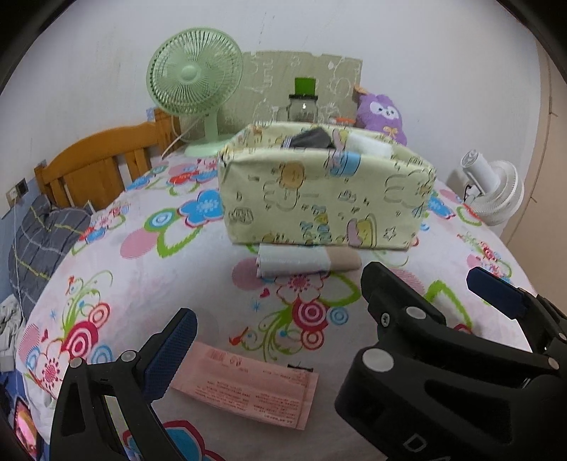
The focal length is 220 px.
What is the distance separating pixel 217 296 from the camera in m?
0.17

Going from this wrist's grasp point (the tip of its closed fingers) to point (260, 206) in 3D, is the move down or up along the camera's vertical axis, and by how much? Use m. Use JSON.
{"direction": "up", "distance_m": 0.070}

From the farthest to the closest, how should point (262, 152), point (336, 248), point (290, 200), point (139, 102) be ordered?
point (139, 102) → point (336, 248) → point (290, 200) → point (262, 152)

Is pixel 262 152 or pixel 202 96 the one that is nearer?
pixel 262 152

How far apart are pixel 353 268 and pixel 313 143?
0.424 ft

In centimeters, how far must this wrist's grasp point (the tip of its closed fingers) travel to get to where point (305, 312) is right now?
3.9

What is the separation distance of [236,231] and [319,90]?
1.849ft

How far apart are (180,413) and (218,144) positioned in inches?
21.08

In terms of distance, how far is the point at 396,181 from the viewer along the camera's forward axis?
0.16 metres

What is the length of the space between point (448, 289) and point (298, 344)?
16.2 centimetres

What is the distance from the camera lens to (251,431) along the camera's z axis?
95mm

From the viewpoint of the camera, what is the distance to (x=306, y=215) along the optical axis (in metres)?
0.19

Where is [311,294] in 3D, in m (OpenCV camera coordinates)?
(0.021, 0.038, 0.177)

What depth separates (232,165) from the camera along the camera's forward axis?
0.513 ft

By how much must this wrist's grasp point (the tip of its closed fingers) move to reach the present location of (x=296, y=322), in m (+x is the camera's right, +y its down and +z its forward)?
(0.008, 0.021, 0.026)

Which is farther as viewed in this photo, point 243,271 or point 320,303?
point 243,271

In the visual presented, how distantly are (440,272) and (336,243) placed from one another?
12.3 cm

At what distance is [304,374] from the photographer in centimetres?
11.9

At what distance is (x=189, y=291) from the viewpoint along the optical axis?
175 mm

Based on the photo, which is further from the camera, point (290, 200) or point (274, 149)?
point (290, 200)

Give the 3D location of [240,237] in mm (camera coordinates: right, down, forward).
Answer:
(-45, -11, 211)

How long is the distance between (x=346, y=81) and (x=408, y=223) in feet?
1.84

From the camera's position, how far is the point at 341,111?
21.95 inches

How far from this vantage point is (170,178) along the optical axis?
1.204 feet

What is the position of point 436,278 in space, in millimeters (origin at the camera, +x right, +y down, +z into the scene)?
(156, 32, 187)

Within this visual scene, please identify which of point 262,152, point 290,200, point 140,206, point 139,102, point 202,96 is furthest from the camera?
point 139,102

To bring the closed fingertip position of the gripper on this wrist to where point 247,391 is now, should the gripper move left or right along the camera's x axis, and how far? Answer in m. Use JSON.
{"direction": "left", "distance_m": 0.023}
